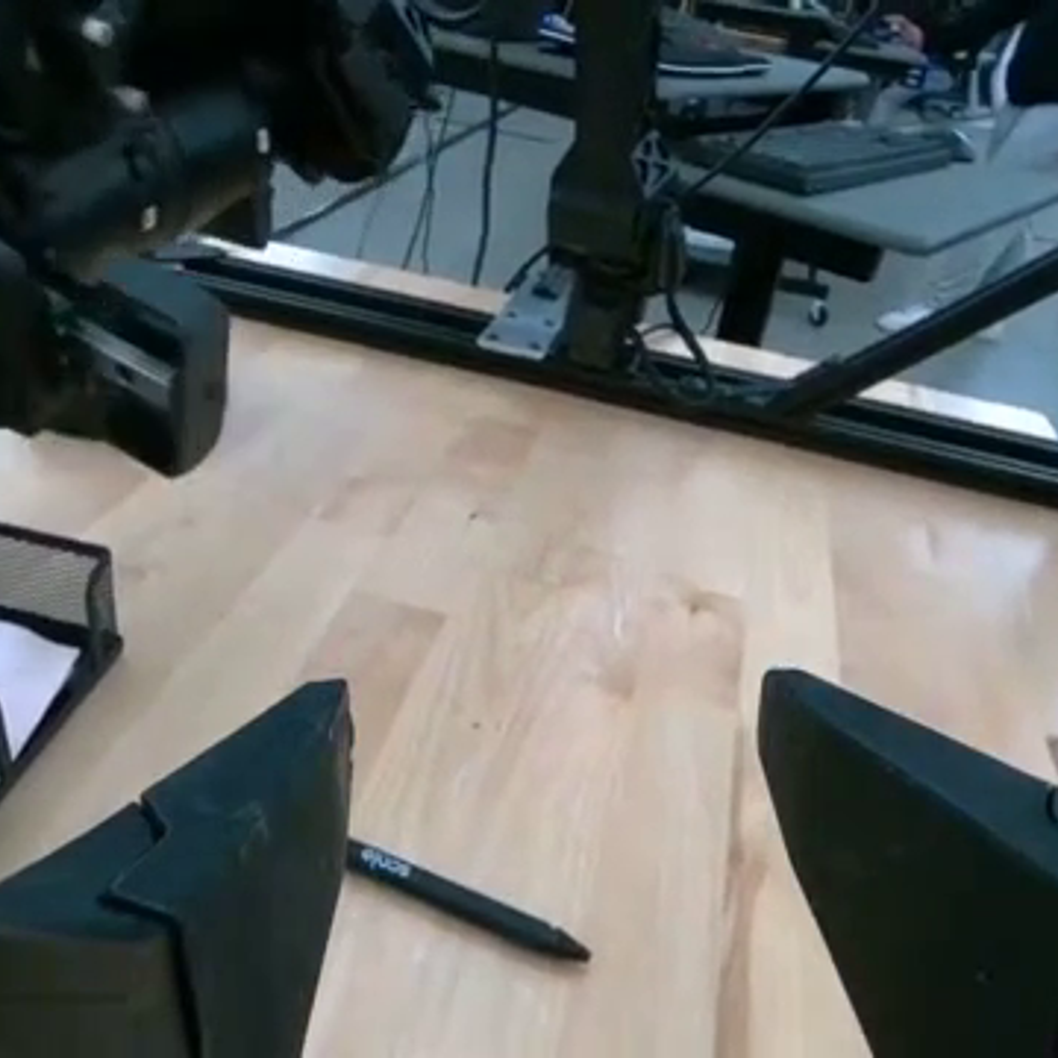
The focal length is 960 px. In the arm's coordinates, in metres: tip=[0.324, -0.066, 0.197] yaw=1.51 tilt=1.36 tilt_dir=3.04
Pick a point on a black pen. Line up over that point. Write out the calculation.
Black pen: at (380, 865)
Spot straight below the gripper: below the picture
Error right in the picture: about -0.007 m
Error up in the picture: about 0.135 m
Picture right, in the arm's axes = (cos(yaw), sin(yaw)) = (cos(1.51), sin(1.51)) = (0.061, 0.998)
Picture up, in the arm's axes = (-sin(yaw), cos(yaw)) = (-0.998, 0.061)
Move = error right * picture right + error up * picture up = -0.007 * (0.061, 0.998) + 0.135 * (-0.998, 0.061) = (-0.135, 0.001) m
New position = tip + move = (0.324, -0.066) + (-0.135, 0.001) = (0.189, -0.065) m
Length of the move = sqrt((-0.135)^2 + 0.001^2) = 0.135 m
Lined up before moving (within 0.02 m)? 0.135 >= 0.02, so no
